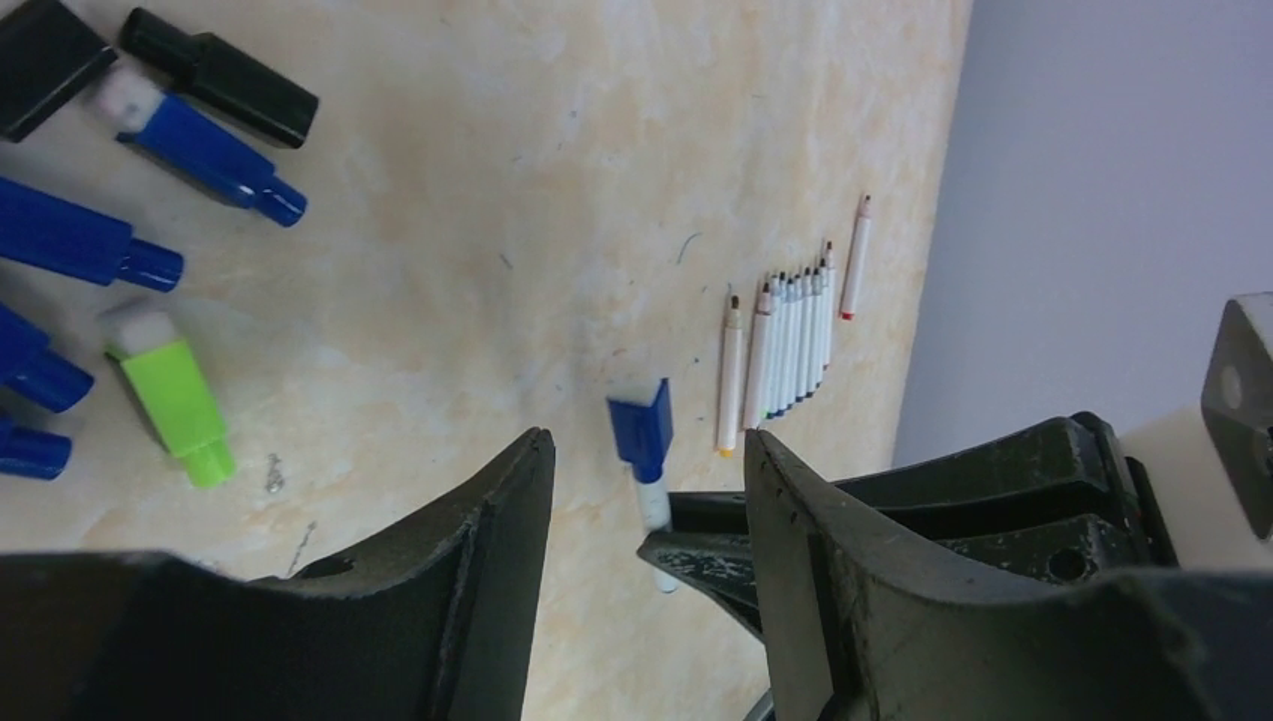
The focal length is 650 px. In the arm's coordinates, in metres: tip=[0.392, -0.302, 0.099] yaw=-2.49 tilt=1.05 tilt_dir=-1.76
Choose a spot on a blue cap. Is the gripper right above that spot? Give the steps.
Blue cap: at (638, 421)
Spot straight below the gripper: (434, 381)
Error right in the image ≈ 0.006 m
Error up in the image ≈ 0.003 m
Image right, in the arm's axes = (cos(yaw), sin(yaw)) = (cos(-2.49), sin(-2.49)) = (-0.795, -0.606)
Image up, in the arm's axes = (-sin(yaw), cos(yaw)) = (0.606, -0.795)
Move = error right × image right + error up × image up = 0.006 × (-0.795, -0.606) + 0.003 × (0.606, -0.795) = (-0.003, -0.006) m
New position = tip + move = (0.392, -0.302) + (-0.003, -0.006) = (0.389, -0.308) m
Length of the move = √((-0.003)² + (-0.006)²) = 0.007 m
Lined up (within 0.02 m)? 0.007 < 0.02, so yes
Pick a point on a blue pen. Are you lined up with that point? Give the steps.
Blue pen: at (161, 126)
Spot straight below the gripper: (434, 381)
Error right in the image ≈ -0.066 m
Error up in the image ≈ 0.069 m
Image right, in the arm's axes = (cos(yaw), sin(yaw)) = (cos(-2.49), sin(-2.49)) = (-0.795, -0.606)
Image up, in the arm's axes = (-sin(yaw), cos(yaw)) = (0.606, -0.795)
Move = error right × image right + error up × image up = -0.066 × (-0.795, -0.606) + 0.069 × (0.606, -0.795) = (0.094, -0.015) m
New position = tip + move = (0.392, -0.302) + (0.094, -0.015) = (0.486, -0.317) m
Length of the move = √(0.094² + (-0.015)²) = 0.095 m
Lined up (within 0.02 m)? 0.095 ≥ 0.02, so no
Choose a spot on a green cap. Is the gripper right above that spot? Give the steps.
Green cap: at (165, 376)
Spot straight below the gripper: (434, 381)
Error right in the image ≈ -0.071 m
Error up in the image ≈ 0.020 m
Image right, in the arm's axes = (cos(yaw), sin(yaw)) = (cos(-2.49), sin(-2.49)) = (-0.795, -0.606)
Image up, in the arm's axes = (-sin(yaw), cos(yaw)) = (0.606, -0.795)
Move = error right × image right + error up × image up = -0.071 × (-0.795, -0.606) + 0.020 × (0.606, -0.795) = (0.069, 0.027) m
New position = tip + move = (0.392, -0.302) + (0.069, 0.027) = (0.461, -0.275) m
Length of the move = √(0.069² + 0.027²) = 0.074 m
Lined up (within 0.02 m)? 0.074 ≥ 0.02, so no
